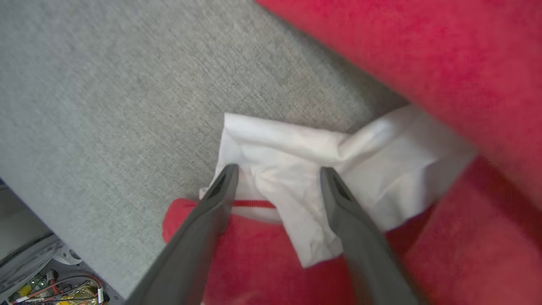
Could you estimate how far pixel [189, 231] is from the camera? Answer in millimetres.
Pixel [189, 231] sits about 70 mm away.
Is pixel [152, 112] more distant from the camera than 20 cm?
No
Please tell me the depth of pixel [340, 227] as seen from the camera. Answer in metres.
Depth: 0.081 m.
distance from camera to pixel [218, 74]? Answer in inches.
It's roughly 4.0 in from the lens.
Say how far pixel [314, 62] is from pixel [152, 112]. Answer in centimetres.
Close to 8.7 cm.
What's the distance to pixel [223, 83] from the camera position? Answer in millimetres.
I'd estimate 103 mm.
